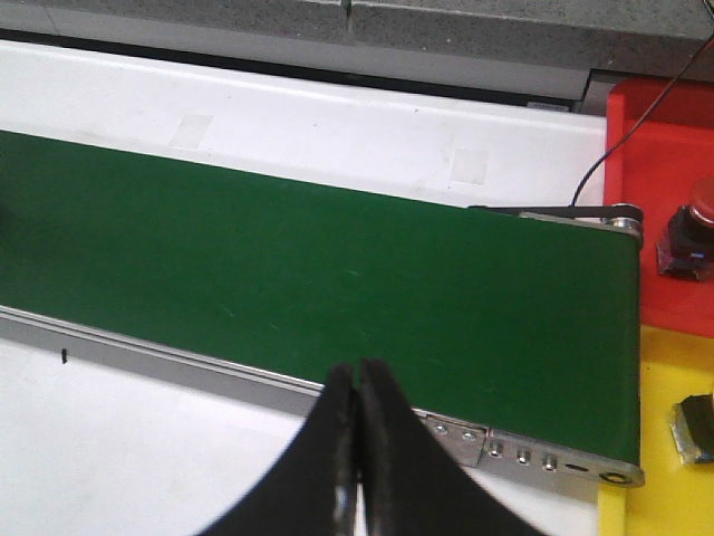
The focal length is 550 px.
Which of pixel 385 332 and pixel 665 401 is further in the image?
pixel 665 401

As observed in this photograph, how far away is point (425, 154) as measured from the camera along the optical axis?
0.508m

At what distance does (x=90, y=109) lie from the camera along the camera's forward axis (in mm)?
581

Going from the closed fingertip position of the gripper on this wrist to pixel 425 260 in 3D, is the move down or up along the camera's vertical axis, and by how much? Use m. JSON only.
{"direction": "up", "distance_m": 0.028}

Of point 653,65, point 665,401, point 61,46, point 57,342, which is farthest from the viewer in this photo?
point 61,46

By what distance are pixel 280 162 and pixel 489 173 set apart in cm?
19.2

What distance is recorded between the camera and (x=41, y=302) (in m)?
0.365

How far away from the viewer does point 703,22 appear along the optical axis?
434 mm

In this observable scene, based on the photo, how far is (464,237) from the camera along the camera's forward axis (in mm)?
365

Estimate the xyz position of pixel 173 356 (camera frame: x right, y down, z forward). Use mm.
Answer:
(-111, 62, 339)

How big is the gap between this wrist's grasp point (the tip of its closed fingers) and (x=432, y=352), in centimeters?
21.2

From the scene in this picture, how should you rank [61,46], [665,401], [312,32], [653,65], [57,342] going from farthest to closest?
[61,46] → [312,32] → [653,65] → [57,342] → [665,401]

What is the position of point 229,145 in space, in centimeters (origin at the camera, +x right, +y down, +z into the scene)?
(-12.1, -10.6, 53.6)

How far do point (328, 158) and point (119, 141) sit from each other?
21.3 centimetres

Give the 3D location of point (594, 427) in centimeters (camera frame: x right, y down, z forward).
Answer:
(12.6, 9.0, 29.1)

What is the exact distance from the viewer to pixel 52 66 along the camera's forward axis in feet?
2.064

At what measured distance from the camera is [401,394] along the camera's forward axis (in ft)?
0.323

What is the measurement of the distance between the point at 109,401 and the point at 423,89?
39.9 cm

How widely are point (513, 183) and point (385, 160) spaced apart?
117 mm

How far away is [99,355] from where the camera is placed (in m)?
0.409

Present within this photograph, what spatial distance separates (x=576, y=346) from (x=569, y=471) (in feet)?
0.222

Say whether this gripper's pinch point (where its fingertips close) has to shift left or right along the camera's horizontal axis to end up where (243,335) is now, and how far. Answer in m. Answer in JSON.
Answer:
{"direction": "left", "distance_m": 0.071}

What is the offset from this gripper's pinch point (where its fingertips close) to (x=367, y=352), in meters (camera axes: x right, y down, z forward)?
(0.005, 0.026, 0.209)

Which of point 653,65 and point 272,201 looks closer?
point 272,201

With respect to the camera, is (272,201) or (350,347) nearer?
(350,347)

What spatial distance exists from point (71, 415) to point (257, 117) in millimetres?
317

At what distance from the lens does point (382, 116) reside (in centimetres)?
54.2
